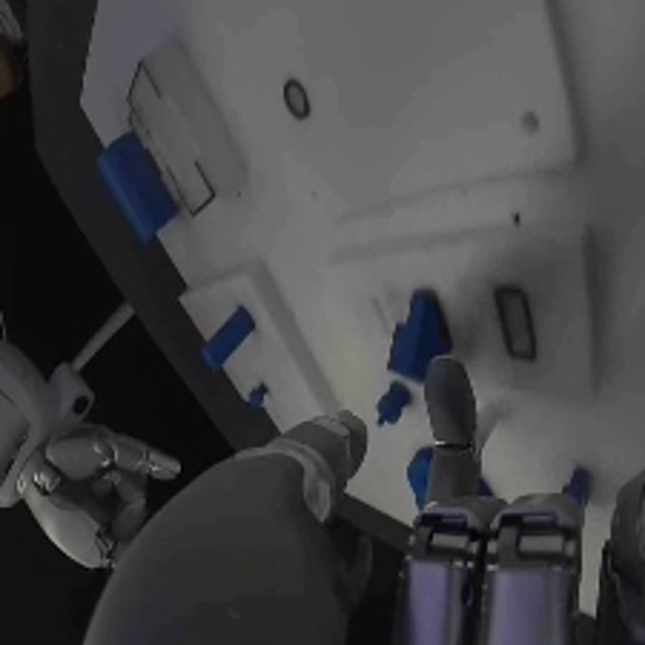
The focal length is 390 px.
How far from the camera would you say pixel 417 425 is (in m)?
0.221

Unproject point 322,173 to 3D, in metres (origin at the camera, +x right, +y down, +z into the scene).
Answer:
(-0.001, -0.047, 0.154)

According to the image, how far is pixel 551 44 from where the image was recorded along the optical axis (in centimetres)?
7.4

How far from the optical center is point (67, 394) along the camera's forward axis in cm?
33.8

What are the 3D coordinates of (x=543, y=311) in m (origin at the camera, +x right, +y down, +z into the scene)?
(0.068, -0.006, 0.111)

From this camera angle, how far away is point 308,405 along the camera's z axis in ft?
0.931

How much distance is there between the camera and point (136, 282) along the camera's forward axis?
20.41 inches

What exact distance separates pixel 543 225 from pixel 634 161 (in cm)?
3.1

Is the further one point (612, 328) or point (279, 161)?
point (279, 161)

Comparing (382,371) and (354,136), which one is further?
(382,371)

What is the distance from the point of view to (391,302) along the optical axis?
0.540 feet

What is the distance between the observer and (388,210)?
0.151 meters

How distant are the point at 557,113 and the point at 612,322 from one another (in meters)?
0.056

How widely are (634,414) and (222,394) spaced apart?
49.8cm

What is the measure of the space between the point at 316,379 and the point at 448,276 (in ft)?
0.485

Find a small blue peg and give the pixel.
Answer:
[419, 471]

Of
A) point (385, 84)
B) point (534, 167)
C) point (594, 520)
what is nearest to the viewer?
point (534, 167)

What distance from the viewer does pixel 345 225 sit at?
0.173m
